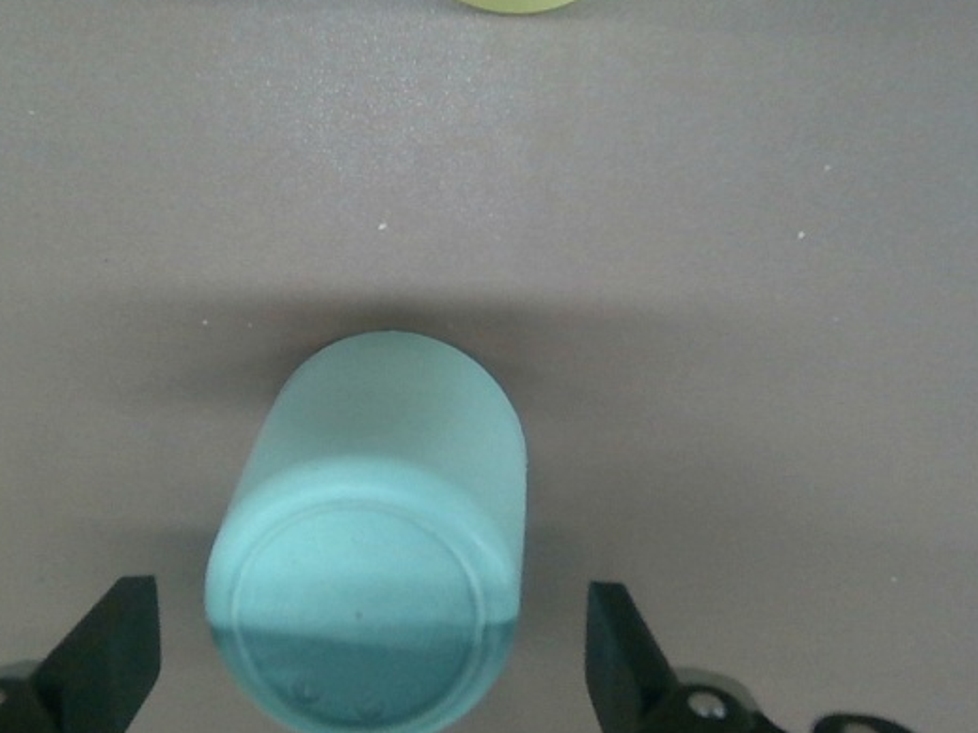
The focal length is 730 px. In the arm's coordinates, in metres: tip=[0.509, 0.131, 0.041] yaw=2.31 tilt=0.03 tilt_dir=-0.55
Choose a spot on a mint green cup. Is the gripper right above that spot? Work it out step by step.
Mint green cup: pixel (367, 587)
Going straight down, the gripper lands at: (380, 600)
Gap right in the picture ≈ 0.002 m
Gap up in the picture ≈ 0.021 m
Picture right, in the arm's axes = (cos(yaw), sin(yaw)) = (cos(2.31), sin(2.31)) = (-0.674, 0.739)
Picture up, in the arm's axes = (-sin(yaw), cos(yaw)) = (-0.739, -0.674)
Move = gap right · picture right + gap up · picture up = 0.002 · (-0.674, 0.739) + 0.021 · (-0.739, -0.674) = (-0.017, -0.013) m
New position = tip + move = (0.509, 0.131) + (-0.017, -0.013) = (0.492, 0.118) m
Length of the move = √((-0.017)² + (-0.013)²) = 0.021 m
Lined up (within 0.02 m)? 0.021 ≥ 0.02, so no
